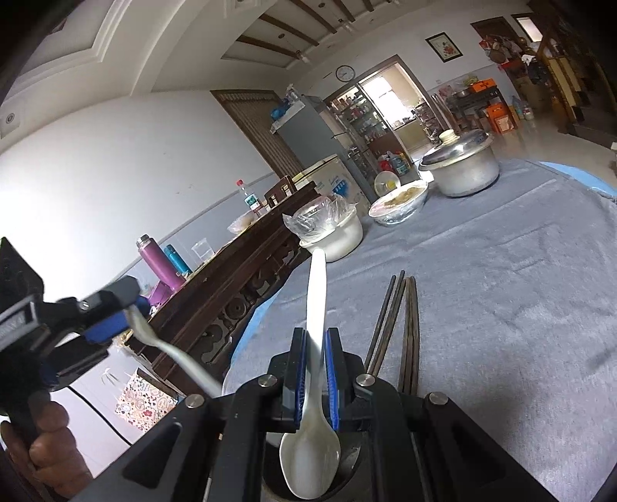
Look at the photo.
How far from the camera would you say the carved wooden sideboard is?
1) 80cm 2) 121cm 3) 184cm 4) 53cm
4
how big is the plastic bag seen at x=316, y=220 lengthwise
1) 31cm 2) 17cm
2
